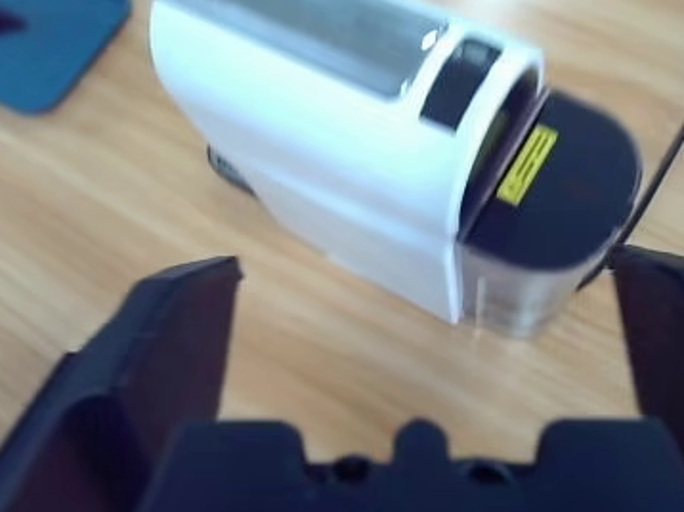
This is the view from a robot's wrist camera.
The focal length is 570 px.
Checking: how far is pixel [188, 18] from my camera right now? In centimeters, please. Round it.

31 centimeters

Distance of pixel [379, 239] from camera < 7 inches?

nope

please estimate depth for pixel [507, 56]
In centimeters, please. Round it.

25 centimeters

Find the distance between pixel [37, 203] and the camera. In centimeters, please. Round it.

56 centimeters

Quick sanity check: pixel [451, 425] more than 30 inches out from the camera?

nope

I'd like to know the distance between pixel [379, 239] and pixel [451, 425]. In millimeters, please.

159 millimeters

